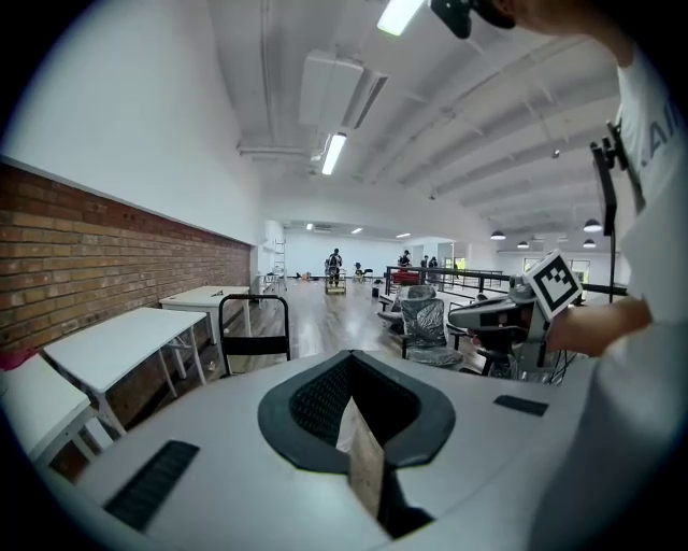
Operator: Need to know if point 281,312 is further from the camera than the cart handle.
Robot: yes
